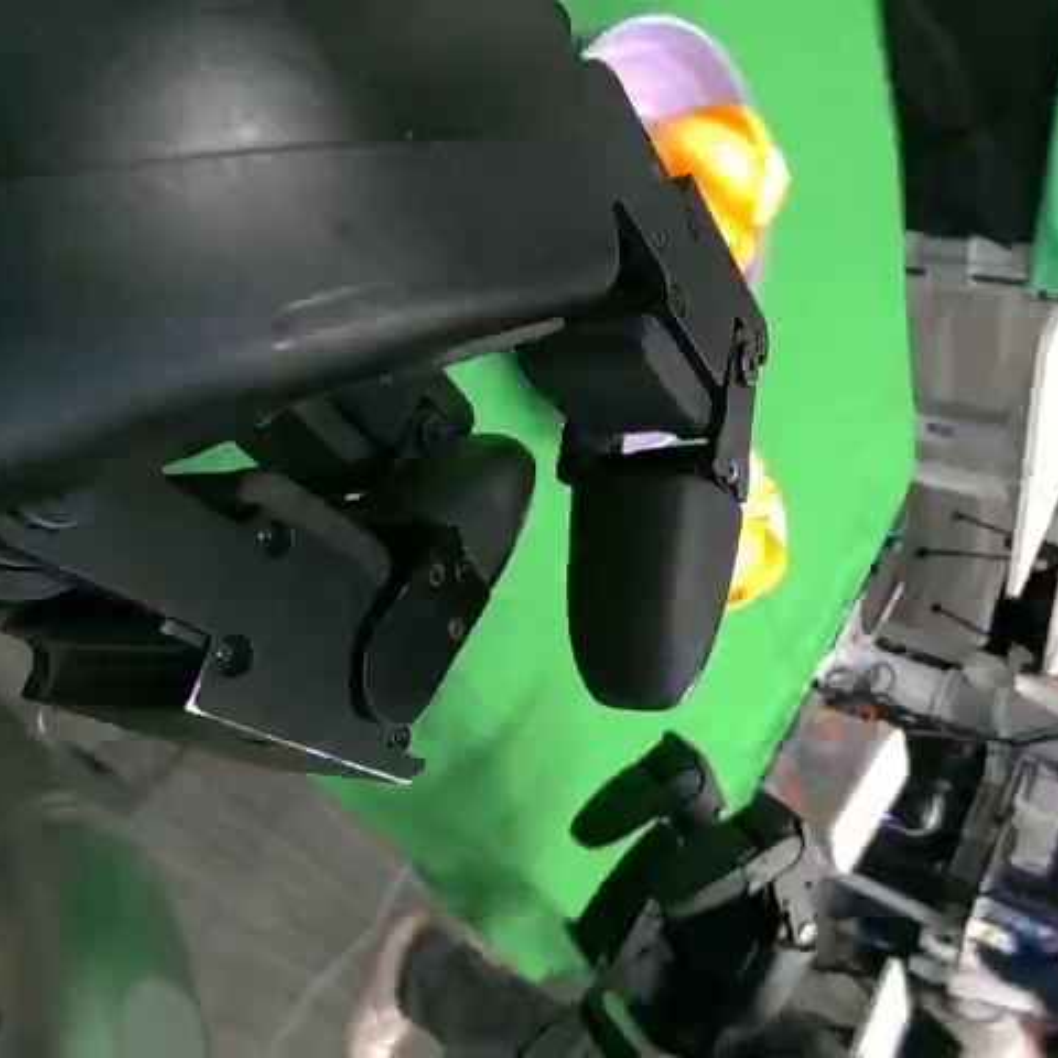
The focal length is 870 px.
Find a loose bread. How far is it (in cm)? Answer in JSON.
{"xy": [757, 554], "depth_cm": 53.6}
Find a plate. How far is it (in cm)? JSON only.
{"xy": [660, 51], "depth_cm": 39.3}
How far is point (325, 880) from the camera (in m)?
1.322
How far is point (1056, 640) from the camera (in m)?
2.000
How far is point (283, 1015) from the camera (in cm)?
130.9
